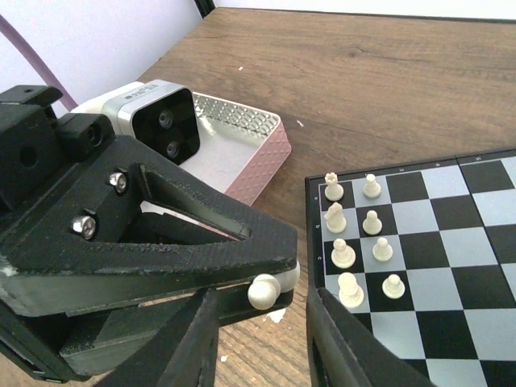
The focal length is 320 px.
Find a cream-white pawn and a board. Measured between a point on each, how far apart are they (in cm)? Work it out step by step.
Cream-white pawn: pixel (343, 253), depth ≈ 25.3 cm
Board: pixel (447, 210), depth ≈ 26.5 cm
Offset in the image plane ≈ 9.9 cm
Depth offset = 26.5 - 25.3 = 1.2 cm
Distance = √(offset in the image plane² + depth offset²) = √(9.9² + 1.2²) = 10.0 cm
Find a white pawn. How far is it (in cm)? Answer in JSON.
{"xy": [393, 286], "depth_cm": 22.9}
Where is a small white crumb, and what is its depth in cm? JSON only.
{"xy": [276, 320], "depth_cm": 27.5}
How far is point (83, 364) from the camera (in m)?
0.104
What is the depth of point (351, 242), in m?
0.275
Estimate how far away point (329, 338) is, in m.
0.070
